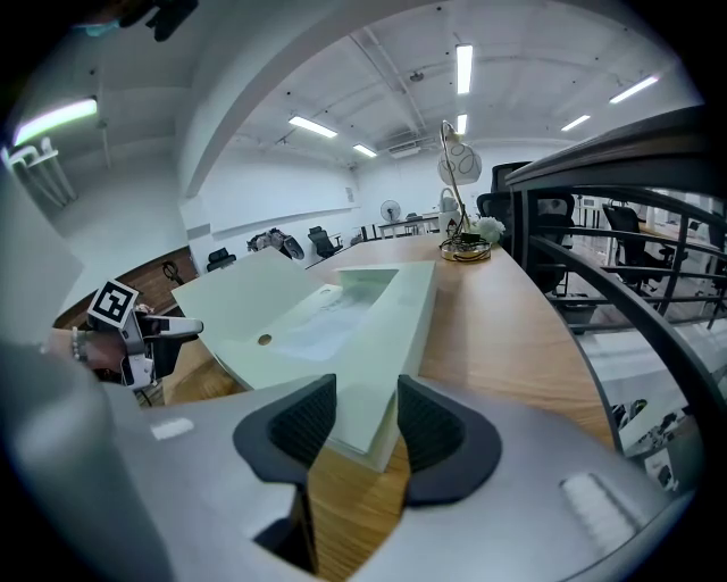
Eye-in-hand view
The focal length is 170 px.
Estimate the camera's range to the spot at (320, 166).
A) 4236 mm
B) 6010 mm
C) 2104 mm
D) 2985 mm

A

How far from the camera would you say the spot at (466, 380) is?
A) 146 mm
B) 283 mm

A

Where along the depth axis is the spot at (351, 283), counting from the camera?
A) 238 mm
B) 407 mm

B

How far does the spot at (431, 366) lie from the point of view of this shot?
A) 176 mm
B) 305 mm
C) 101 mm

A

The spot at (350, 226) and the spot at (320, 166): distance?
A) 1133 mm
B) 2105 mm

B

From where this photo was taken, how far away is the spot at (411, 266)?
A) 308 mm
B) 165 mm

A

